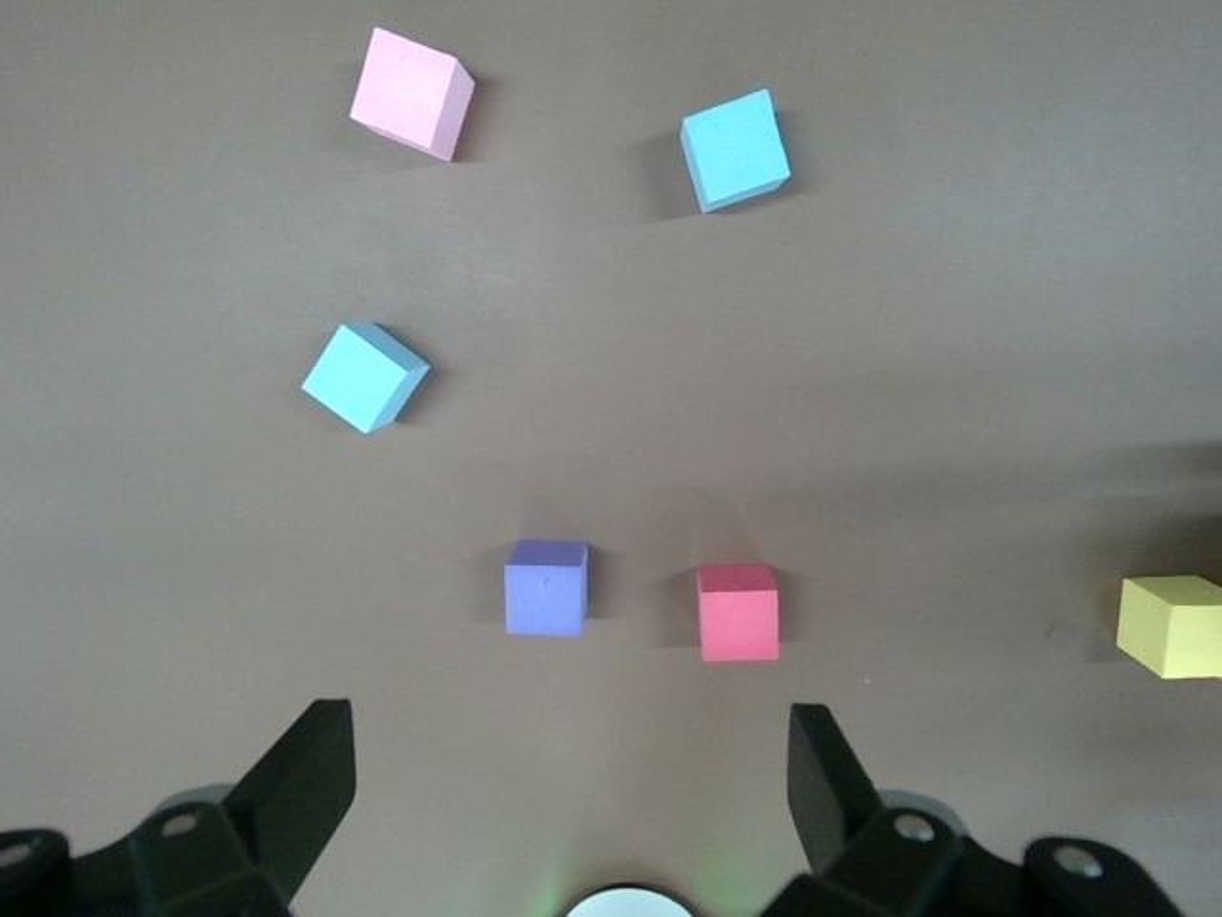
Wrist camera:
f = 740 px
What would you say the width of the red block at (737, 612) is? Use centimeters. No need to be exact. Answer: 6 cm
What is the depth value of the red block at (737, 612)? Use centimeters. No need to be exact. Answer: 58 cm
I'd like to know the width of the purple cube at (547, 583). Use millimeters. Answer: 65 mm
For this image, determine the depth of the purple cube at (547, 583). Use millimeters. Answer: 586 mm
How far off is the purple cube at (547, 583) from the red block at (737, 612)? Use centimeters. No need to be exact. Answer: 15 cm
